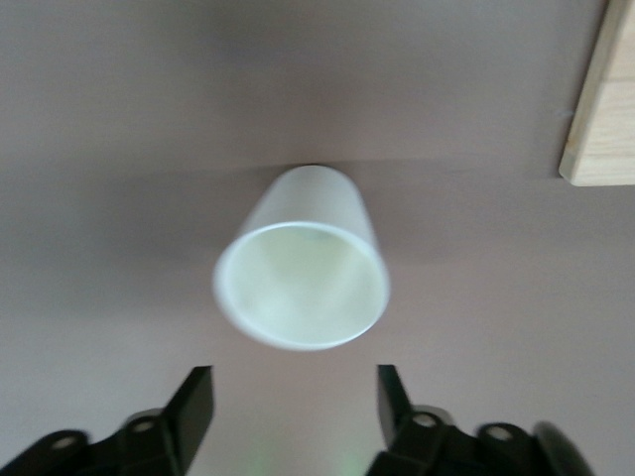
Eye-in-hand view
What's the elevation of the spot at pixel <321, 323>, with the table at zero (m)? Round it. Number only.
0.07
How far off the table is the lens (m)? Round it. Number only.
0.21
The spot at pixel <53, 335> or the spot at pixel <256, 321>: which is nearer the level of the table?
spot at pixel <53, 335>
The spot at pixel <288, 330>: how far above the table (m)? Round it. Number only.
0.08
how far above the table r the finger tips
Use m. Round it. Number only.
0.11
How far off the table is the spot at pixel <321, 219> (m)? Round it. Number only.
0.07
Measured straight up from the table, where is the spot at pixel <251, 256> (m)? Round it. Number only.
0.06
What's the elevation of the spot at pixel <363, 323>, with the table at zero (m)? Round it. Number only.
0.08
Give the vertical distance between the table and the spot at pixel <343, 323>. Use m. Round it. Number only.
0.08
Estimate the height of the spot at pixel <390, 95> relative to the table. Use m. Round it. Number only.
0.00
